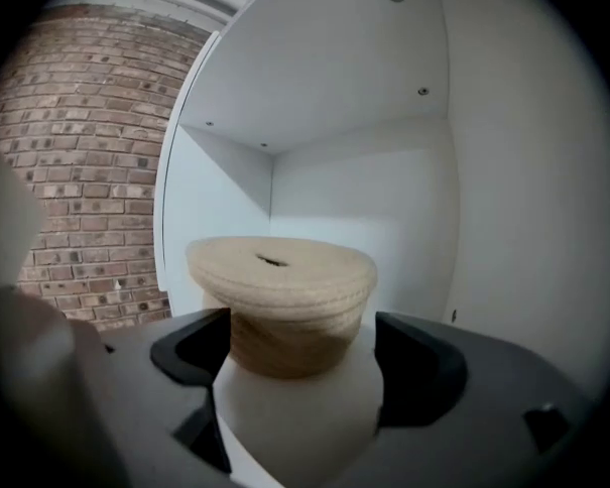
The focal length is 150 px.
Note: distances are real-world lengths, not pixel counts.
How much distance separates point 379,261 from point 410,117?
0.238 metres

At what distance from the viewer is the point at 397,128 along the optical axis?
0.185m

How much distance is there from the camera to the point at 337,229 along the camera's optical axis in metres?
0.272

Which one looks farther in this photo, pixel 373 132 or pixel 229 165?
pixel 229 165

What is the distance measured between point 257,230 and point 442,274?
37.1cm

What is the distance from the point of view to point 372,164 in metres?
0.220

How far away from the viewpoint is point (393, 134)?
19.1cm

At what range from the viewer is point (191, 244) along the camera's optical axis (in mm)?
246

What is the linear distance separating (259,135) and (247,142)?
44mm

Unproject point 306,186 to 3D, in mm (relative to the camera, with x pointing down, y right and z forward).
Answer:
(-123, 2, 308)

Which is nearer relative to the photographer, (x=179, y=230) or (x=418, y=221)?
(x=418, y=221)

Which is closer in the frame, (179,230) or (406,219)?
(406,219)

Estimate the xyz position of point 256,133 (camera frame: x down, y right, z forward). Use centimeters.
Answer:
(-22.1, -9.6, 25.4)

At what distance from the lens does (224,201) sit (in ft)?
0.943

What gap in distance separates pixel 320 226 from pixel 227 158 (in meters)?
0.244

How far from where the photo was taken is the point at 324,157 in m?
0.274

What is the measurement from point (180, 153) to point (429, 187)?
1.350ft

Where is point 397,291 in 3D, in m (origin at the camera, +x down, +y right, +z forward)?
(0.076, 0.145, 0.213)

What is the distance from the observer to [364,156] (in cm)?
22.7

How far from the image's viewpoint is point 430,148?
0.532ft

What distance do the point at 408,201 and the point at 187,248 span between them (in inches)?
15.03

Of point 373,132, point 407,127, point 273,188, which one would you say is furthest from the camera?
point 273,188

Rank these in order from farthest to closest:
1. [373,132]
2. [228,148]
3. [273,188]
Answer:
1. [273,188]
2. [228,148]
3. [373,132]
